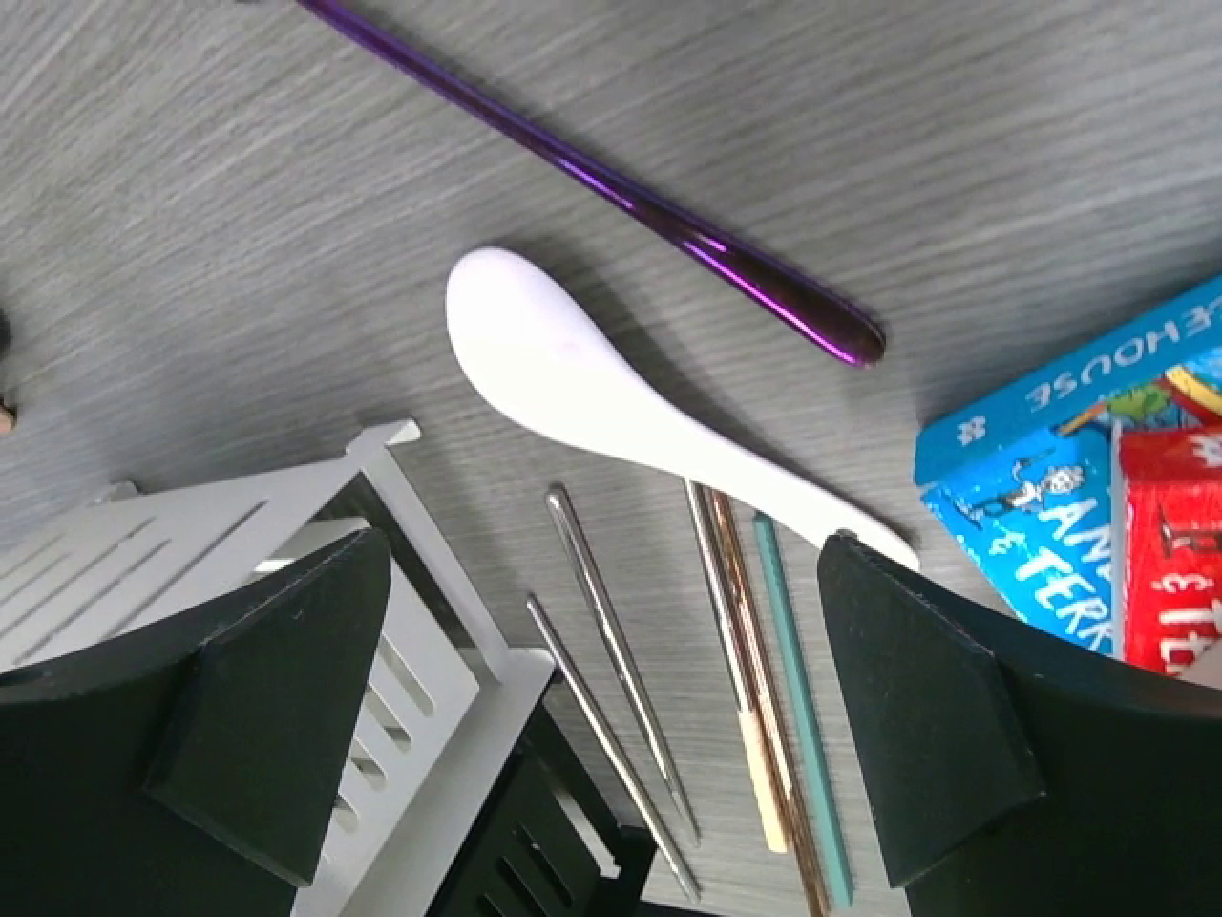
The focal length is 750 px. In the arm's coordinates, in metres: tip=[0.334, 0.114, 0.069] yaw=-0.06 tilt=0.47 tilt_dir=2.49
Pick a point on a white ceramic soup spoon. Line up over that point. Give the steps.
White ceramic soup spoon: pixel (573, 392)
Going straight down, the gripper lands at: (670, 439)
Gap right in the image: about -0.023 m
Gap up in the image: about 0.011 m
Image right, in the arm's axes = (cos(yaw), sin(yaw)) = (cos(-0.06), sin(-0.06)) = (0.998, -0.060)
Image up, in the arm's axes = (-sin(yaw), cos(yaw)) = (0.060, 0.998)
Move = gap right * image right + gap up * image up = -0.023 * (0.998, -0.060) + 0.011 * (0.060, 0.998) = (-0.022, 0.012) m
New position = tip + move = (0.334, 0.114) + (-0.022, 0.012) = (0.312, 0.126) m
Length of the move = sqrt((-0.022)^2 + 0.012^2) = 0.025 m
Lined up already (within 0.02 m)? 0.025 >= 0.02, so no
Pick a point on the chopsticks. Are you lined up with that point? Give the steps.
Chopsticks: pixel (755, 707)
Going straight down, the gripper lands at: (670, 439)
Gap right in the image: about 0.029 m
Gap up in the image: about -0.104 m
Image right, in the arm's axes = (cos(yaw), sin(yaw)) = (cos(-0.06), sin(-0.06)) = (0.998, -0.060)
Image up, in the arm's axes = (-sin(yaw), cos(yaw)) = (0.060, 0.998)
Move = gap right * image right + gap up * image up = 0.029 * (0.998, -0.060) + (-0.104) * (0.060, 0.998) = (0.023, -0.106) m
New position = tip + move = (0.334, 0.114) + (0.023, -0.106) = (0.357, 0.008) m
Length of the move = sqrt(0.023^2 + (-0.106)^2) = 0.108 m
Lined up (within 0.02 m)? 0.108 >= 0.02, so no
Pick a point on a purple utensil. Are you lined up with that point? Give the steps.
Purple utensil: pixel (611, 191)
Going straight down, the gripper lands at: (670, 439)
Gap right in the image: about -0.018 m
Gap up in the image: about 0.055 m
Image right, in the arm's axes = (cos(yaw), sin(yaw)) = (cos(-0.06), sin(-0.06)) = (0.998, -0.060)
Image up, in the arm's axes = (-sin(yaw), cos(yaw)) = (0.060, 0.998)
Move = gap right * image right + gap up * image up = -0.018 * (0.998, -0.060) + 0.055 * (0.060, 0.998) = (-0.015, 0.056) m
New position = tip + move = (0.334, 0.114) + (-0.015, 0.056) = (0.319, 0.170) m
Length of the move = sqrt((-0.015)^2 + 0.056^2) = 0.058 m
Lined up (within 0.02 m)? 0.058 >= 0.02, so no
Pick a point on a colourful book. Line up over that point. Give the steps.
Colourful book: pixel (1070, 476)
Going straight down, the gripper lands at: (670, 439)
Gap right in the image: about 0.081 m
Gap up in the image: about 0.018 m (measured in the arm's xy plane; from this camera angle, the point appears below the landing spot)
Image right, in the arm's axes = (cos(yaw), sin(yaw)) = (cos(-0.06), sin(-0.06)) = (0.998, -0.060)
Image up, in the arm's axes = (-sin(yaw), cos(yaw)) = (0.060, 0.998)
Move = gap right * image right + gap up * image up = 0.081 * (0.998, -0.060) + 0.018 * (0.060, 0.998) = (0.082, 0.013) m
New position = tip + move = (0.334, 0.114) + (0.082, 0.013) = (0.416, 0.127) m
Length of the move = sqrt(0.082^2 + 0.013^2) = 0.083 m
Lined up already (within 0.02 m)? 0.083 >= 0.02, so no
